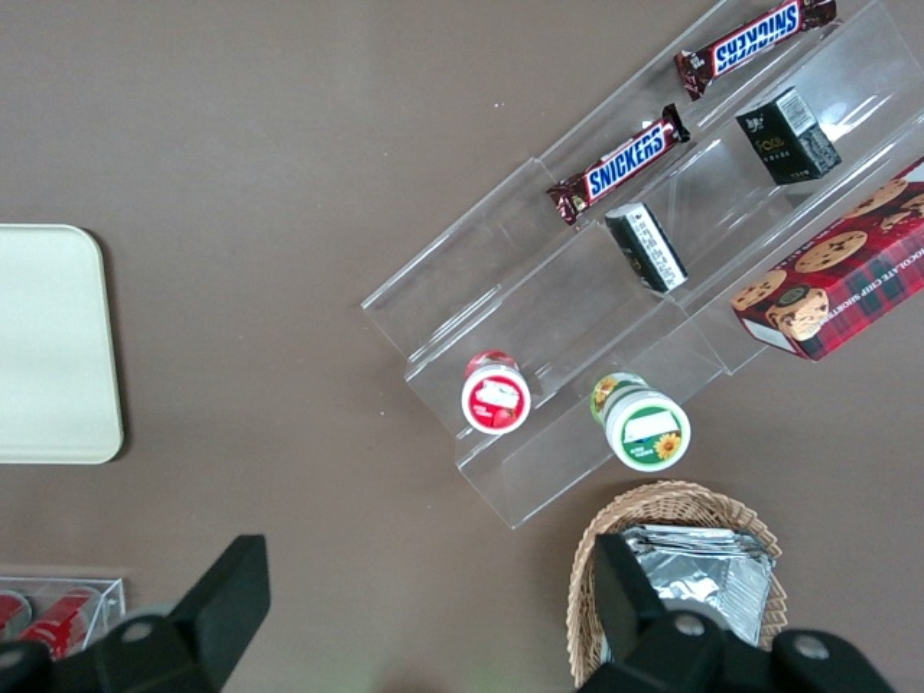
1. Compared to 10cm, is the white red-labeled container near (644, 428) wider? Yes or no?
No
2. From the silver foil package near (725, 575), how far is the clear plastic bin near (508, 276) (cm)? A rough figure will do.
Approx. 37cm
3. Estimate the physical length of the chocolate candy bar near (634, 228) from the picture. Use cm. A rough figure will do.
Approx. 8cm
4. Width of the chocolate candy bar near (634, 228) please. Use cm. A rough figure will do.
Approx. 4cm
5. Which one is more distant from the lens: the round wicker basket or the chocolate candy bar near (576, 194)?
The round wicker basket
